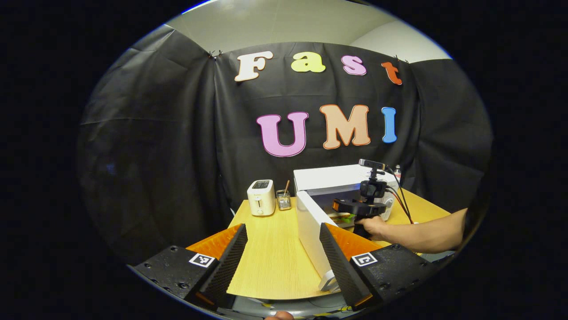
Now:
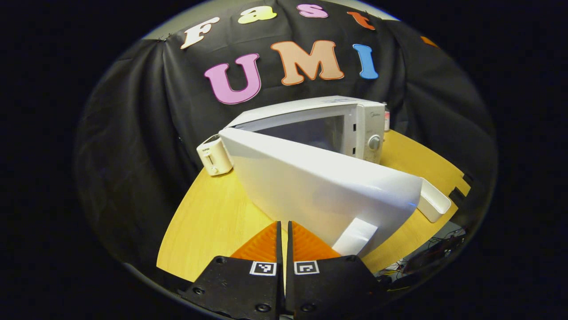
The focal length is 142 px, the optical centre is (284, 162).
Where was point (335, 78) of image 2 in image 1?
[363, 144]
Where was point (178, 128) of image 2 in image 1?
[221, 164]
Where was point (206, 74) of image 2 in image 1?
[258, 120]
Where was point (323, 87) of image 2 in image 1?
[353, 151]
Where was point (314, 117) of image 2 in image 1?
[357, 188]
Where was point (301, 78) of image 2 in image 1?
[338, 143]
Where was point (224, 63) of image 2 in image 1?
[277, 115]
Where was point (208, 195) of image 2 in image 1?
[256, 233]
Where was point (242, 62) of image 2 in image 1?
[294, 118]
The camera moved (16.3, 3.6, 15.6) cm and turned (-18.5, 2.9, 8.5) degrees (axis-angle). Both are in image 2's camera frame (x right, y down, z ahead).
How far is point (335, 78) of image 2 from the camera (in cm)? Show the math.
Same point in image 1: (363, 144)
Lens distortion: too large to triangulate
Depth by eye ~ 58.7 cm
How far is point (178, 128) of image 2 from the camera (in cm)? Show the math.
Same point in image 1: (221, 164)
Lens distortion: too large to triangulate
Depth by eye ~ 63.6 cm
